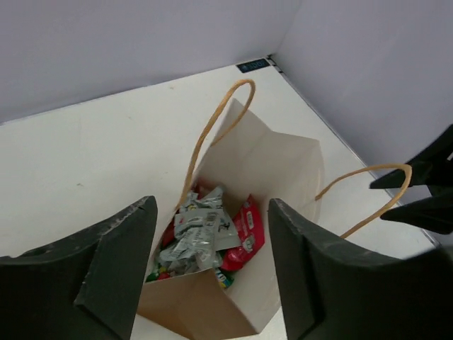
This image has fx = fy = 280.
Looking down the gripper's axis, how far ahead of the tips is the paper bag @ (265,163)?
That'd be 6 in.
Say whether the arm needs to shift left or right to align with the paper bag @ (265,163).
Should be right.
